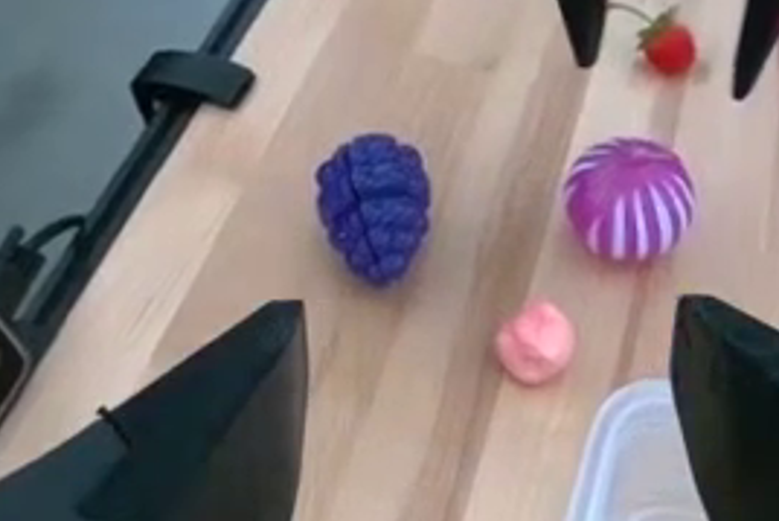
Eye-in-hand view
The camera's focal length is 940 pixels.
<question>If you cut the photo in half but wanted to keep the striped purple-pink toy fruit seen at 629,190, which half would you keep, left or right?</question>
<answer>right</answer>
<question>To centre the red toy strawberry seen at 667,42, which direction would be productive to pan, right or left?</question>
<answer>right</answer>
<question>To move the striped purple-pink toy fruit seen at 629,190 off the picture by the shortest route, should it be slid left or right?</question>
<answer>right</answer>
